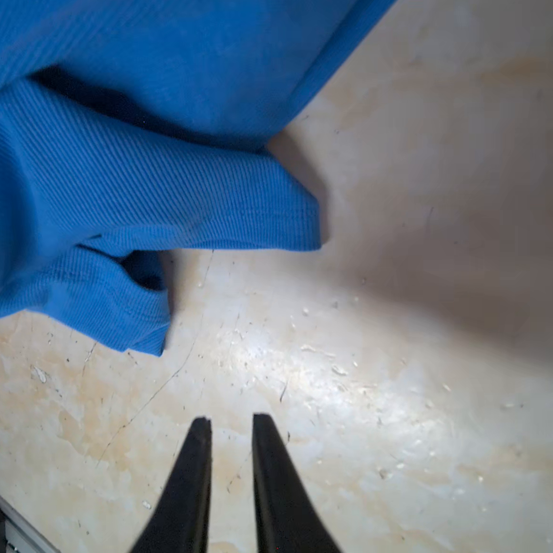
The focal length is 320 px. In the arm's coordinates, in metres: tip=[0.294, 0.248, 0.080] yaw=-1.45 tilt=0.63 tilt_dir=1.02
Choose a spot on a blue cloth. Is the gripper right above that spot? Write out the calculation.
Blue cloth: pixel (32, 134)
Where the gripper would land: (295, 361)
Error right in the picture ≈ -0.066 m
Error up in the picture ≈ 0.089 m
Picture right, in the arm's axes = (cos(yaw), sin(yaw)) = (cos(-1.45), sin(-1.45)) = (0.121, -0.993)
Picture up, in the arm's axes = (-sin(yaw), cos(yaw)) = (0.993, 0.121)
Move = error right × picture right + error up × picture up = -0.066 × (0.121, -0.993) + 0.089 × (0.993, 0.121) = (0.080, 0.076) m
Goal = tip + move = (0.294, 0.248) + (0.080, 0.076) = (0.374, 0.324) m
Length of the move = √(0.080² + 0.076²) = 0.110 m
Lined up (within 0.02 m)? 0.110 ≥ 0.02, so no
